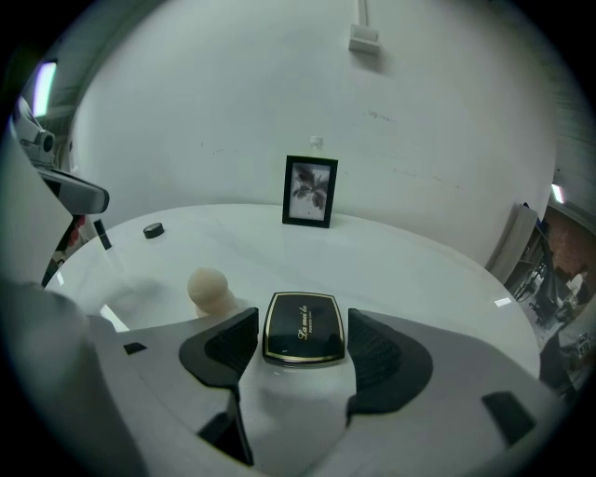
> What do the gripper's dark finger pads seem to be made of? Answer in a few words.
Black rubber or soft plastic
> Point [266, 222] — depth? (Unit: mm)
341mm
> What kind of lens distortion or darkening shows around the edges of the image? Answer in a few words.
Fisheye curvature with dark corners
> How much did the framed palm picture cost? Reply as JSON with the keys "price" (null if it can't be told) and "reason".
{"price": null, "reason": "The photo shows no price for the framed picture, so its cost can't be told."}
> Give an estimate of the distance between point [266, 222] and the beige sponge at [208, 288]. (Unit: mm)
259mm
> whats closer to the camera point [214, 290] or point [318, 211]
Point [214, 290]
